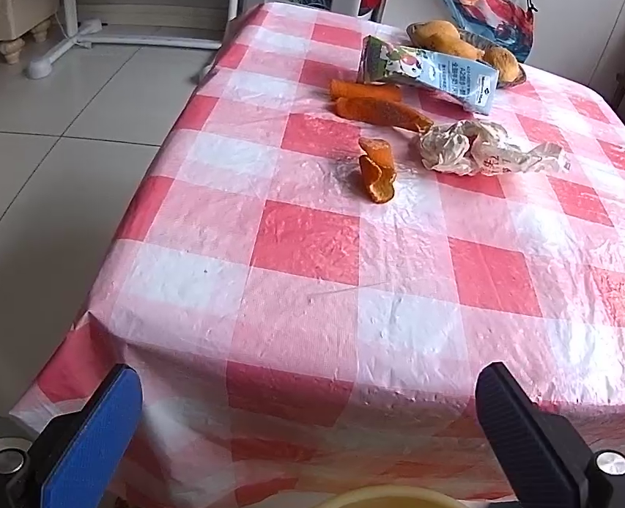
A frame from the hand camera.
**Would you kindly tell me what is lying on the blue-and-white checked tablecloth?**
The checked tablecloth is actually red and white, and it has peels, a carton and a crumpled wrapper on it.

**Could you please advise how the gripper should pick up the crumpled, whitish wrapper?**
Pinch it gently from above

**For this image, is the curled orange peel near (375, 176) less than 20 centimetres away from the camera? Answer in JSON.**
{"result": false}

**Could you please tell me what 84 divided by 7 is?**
It is 12

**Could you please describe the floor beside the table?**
The floor is covered with large, light grey tiles.

